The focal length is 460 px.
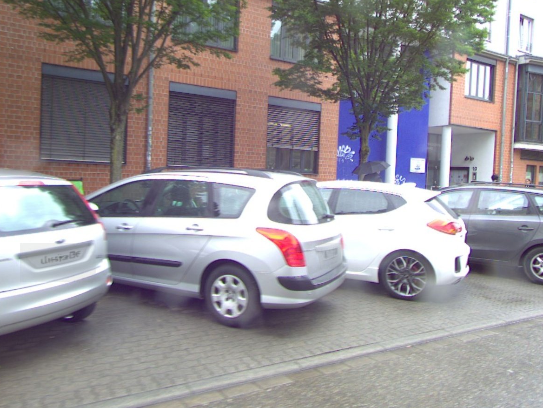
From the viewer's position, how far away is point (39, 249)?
11.4 feet

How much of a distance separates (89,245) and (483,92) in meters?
23.6

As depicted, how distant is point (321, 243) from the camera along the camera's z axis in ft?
16.0

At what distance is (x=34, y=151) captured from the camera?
1166 cm

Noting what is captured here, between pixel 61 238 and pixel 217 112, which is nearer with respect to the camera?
pixel 61 238

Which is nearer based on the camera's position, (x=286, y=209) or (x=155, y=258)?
(x=286, y=209)

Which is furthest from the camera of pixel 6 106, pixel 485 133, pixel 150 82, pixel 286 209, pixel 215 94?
pixel 485 133

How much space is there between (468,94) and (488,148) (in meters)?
3.00

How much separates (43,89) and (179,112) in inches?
163

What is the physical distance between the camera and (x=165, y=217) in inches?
195

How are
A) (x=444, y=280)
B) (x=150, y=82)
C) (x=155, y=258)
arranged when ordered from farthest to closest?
(x=150, y=82) → (x=444, y=280) → (x=155, y=258)

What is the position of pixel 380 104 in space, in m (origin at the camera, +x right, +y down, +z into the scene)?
(2.96, -2.63, 12.75)

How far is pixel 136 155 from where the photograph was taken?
521 inches

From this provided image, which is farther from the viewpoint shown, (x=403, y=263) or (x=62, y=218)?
(x=403, y=263)

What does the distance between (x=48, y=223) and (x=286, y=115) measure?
1360 centimetres

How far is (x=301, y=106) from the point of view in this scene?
54.4ft

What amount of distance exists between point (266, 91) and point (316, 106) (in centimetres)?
221

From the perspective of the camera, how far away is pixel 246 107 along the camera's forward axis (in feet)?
50.1

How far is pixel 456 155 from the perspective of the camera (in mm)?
25166

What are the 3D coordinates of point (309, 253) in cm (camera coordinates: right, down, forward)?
(39, 50, 486)

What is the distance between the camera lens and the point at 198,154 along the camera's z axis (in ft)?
47.7

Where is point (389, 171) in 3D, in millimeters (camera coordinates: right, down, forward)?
(4941, -1347, 19768)

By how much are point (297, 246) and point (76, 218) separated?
207 cm
